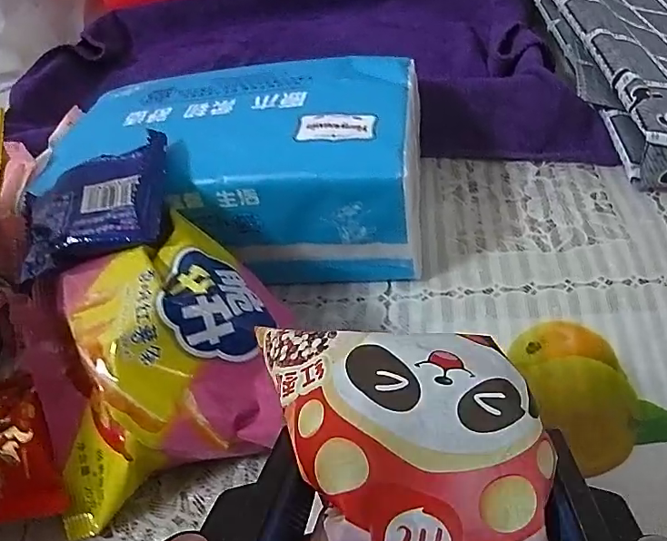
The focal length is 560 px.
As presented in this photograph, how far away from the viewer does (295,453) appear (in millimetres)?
93

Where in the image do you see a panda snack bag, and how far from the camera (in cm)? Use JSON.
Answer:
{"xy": [439, 463], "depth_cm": 8.3}

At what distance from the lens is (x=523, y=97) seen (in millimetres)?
241

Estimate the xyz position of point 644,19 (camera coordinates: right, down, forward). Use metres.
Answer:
(0.197, -0.170, 0.300)

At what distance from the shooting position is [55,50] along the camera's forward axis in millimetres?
370

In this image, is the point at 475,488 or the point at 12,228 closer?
the point at 475,488

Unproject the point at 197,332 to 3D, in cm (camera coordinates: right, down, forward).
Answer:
(-3.7, 1.6, 14.7)

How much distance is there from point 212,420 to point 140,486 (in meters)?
0.04

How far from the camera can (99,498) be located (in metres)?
0.15

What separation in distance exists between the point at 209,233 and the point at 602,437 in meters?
0.15

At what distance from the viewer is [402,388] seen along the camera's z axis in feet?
0.31

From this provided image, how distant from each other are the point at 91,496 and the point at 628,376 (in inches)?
7.11

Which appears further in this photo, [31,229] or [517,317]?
[517,317]

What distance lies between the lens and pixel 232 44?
1.322 feet

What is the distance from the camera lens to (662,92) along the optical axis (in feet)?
0.72

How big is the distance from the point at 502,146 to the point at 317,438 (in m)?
0.20

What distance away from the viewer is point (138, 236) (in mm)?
160

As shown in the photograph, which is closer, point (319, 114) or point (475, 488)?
point (475, 488)
